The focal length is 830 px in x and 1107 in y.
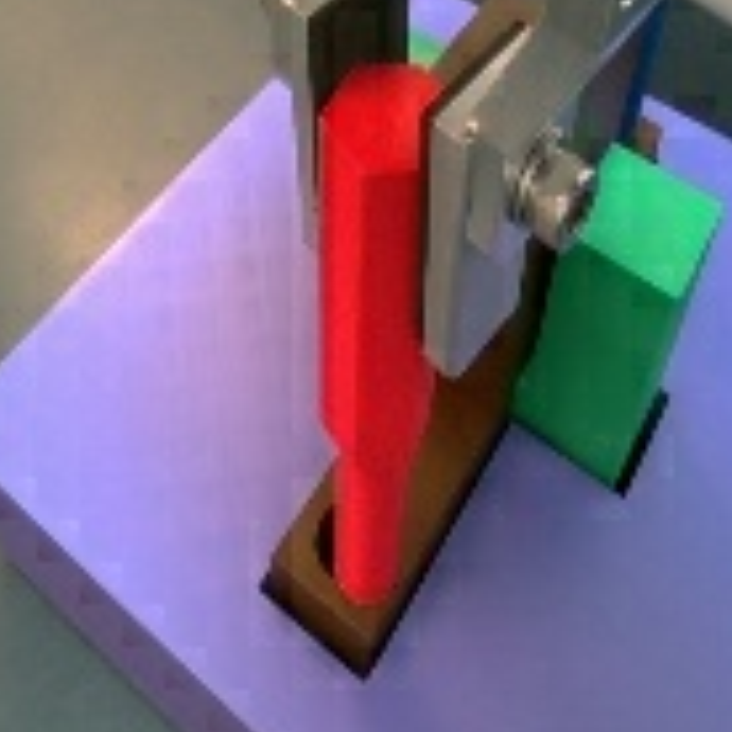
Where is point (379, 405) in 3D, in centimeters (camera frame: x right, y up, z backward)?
(0.3, -0.6, -15.8)

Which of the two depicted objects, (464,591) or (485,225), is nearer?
(485,225)

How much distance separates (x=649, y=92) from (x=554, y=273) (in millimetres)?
219

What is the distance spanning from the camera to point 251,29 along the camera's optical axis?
0.421m

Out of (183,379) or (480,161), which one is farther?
(183,379)

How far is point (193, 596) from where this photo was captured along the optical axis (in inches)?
8.22

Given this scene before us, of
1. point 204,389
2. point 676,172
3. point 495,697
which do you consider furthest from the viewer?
point 676,172

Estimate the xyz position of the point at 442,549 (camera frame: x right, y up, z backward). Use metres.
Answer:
(0.020, -0.037, -0.218)

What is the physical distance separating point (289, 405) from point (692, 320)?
12.8cm

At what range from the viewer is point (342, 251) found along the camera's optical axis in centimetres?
13.9

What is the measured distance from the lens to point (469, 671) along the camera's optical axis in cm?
20.1

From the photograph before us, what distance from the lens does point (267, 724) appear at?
19.3 cm

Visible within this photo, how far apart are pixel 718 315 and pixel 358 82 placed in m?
0.171

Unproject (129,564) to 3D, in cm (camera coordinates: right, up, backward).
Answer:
(-6.1, -3.9, -21.3)

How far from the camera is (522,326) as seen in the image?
0.216m

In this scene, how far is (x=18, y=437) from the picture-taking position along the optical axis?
0.231 meters

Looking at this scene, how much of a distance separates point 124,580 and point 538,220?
14.1 cm

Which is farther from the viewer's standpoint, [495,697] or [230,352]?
[230,352]

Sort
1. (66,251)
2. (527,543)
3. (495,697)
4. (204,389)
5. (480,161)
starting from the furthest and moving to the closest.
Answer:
(66,251)
(204,389)
(527,543)
(495,697)
(480,161)

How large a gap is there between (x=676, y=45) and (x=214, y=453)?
0.867 feet

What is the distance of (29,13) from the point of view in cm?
42.3

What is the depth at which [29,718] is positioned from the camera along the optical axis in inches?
9.69

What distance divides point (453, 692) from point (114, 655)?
0.349ft
